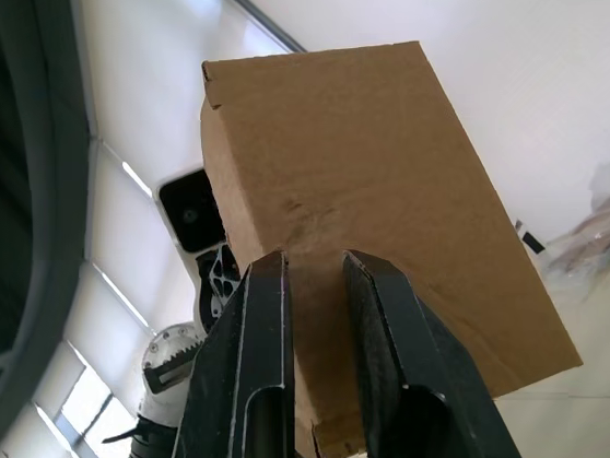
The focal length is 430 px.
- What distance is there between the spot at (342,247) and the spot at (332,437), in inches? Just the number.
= 1.7
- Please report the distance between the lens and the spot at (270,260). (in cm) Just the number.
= 9.1
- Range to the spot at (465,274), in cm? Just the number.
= 11.2
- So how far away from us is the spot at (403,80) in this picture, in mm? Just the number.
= 134
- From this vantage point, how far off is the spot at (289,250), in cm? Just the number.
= 10.6
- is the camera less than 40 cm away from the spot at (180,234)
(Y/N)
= Y
